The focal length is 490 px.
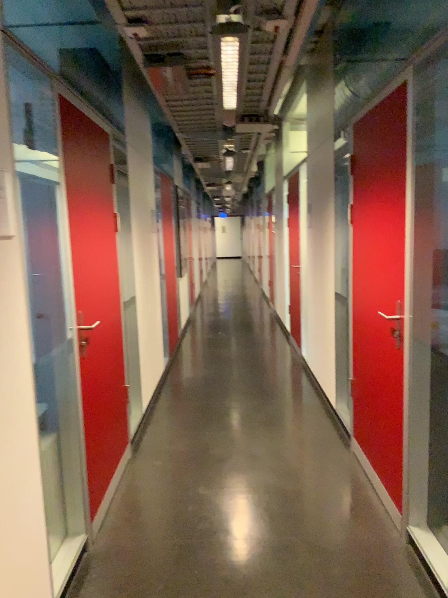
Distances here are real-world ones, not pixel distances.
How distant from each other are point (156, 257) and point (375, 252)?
2.74m

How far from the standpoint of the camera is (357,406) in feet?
9.99

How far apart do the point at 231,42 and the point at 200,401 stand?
119 inches

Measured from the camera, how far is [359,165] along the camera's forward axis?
284 centimetres

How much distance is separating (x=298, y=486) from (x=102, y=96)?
2876 mm

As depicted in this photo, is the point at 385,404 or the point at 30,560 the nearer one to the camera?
the point at 30,560

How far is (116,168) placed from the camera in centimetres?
335

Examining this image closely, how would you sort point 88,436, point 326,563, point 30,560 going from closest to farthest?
point 30,560 → point 326,563 → point 88,436

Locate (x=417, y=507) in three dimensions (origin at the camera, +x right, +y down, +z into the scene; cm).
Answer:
(89, 98, 227)

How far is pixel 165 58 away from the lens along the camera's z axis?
2373mm

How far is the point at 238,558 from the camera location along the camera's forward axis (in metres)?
2.25

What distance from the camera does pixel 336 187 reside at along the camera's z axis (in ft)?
11.3

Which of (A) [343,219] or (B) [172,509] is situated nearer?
(B) [172,509]

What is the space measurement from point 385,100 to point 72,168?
1.53 metres

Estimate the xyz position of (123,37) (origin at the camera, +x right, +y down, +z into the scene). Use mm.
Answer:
(-451, -1157, 2246)

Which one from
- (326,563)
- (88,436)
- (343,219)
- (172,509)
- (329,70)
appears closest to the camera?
(326,563)

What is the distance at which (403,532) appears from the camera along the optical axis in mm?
2314

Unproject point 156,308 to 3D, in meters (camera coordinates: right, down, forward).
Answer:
(-0.65, 0.16, 4.85)

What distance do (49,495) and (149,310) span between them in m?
2.44

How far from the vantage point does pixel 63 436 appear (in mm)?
2246

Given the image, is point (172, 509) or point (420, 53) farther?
point (172, 509)

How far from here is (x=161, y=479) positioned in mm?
2994

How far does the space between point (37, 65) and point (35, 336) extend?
114cm
